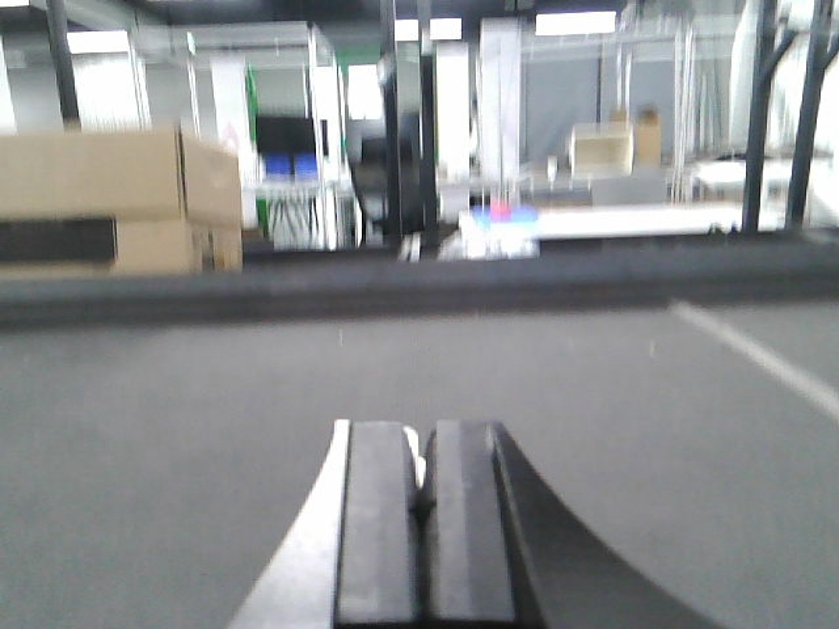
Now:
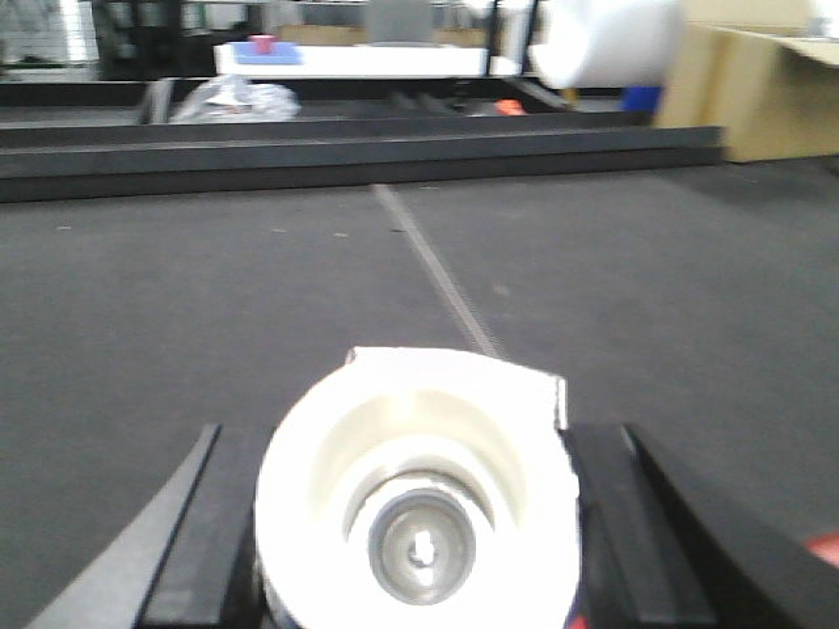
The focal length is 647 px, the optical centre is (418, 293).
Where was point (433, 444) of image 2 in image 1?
out of view
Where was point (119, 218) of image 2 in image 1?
[395, 332]
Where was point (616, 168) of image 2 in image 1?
out of view
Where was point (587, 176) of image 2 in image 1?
out of view
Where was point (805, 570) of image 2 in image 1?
on the gripper
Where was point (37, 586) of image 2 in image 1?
out of view
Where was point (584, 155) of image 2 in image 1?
out of view
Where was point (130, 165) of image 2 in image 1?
[407, 283]
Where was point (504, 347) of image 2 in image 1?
out of view
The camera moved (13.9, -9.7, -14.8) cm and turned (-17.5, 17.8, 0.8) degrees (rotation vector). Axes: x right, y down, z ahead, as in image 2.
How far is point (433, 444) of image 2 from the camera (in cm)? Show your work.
Same point in image 1: out of view, so can't triangulate
Depth by eye ≈ 11.5 cm
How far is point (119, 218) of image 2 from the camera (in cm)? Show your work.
Same point in image 1: (395, 332)
Lens distortion: small
Without the rotation = (395, 332) rotated by (17.5, -17.8, -0.8) degrees = (178, 127)
Shift in y = 127 − 218 = -91 px
Pixels from centre = 127 − 293 = -166 px
Depth = (focal length × move down − pixels from centre × move ahead) ÷ shift = (647 × (-9.7) − (-166) × (-14.8)) ÷ (-91) = (-6275.9 − 2456.8) ÷ (-91) = -8732.7 ÷ (-91) = 96.0 cm
